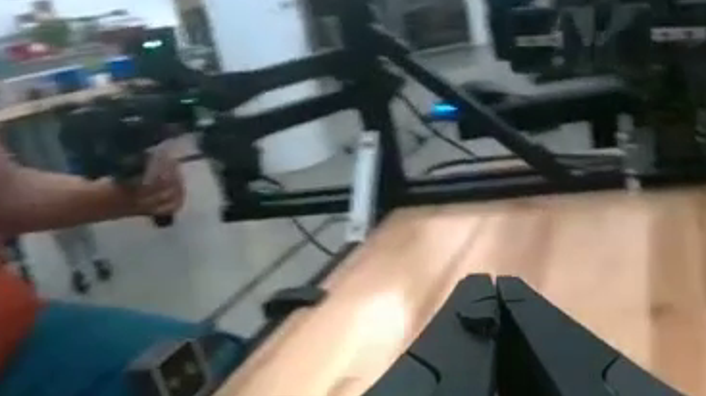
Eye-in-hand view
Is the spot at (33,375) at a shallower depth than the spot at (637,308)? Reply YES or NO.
NO
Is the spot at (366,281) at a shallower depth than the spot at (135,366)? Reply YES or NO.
NO
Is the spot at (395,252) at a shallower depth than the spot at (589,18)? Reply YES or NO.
NO
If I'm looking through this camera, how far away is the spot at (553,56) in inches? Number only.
22.6
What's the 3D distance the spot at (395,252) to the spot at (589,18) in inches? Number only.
12.7
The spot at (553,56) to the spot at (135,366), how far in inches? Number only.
17.2
